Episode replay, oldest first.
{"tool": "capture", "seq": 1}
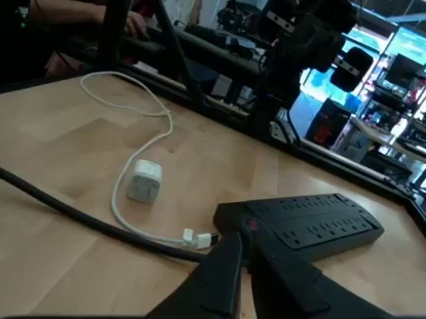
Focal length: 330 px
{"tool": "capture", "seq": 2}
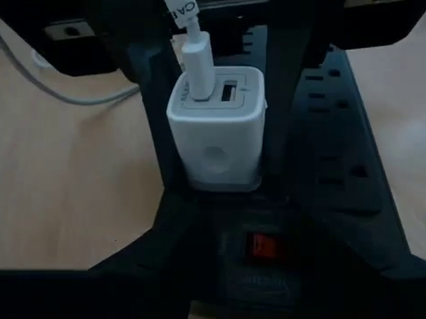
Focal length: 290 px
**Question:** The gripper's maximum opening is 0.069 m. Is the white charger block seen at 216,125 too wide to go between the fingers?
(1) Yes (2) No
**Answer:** 2

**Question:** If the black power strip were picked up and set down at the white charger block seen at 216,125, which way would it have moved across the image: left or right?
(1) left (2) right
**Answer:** 1

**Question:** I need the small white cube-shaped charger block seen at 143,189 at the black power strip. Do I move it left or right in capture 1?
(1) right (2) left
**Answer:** 1

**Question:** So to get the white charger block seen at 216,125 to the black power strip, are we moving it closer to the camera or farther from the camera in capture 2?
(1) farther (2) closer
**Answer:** 1

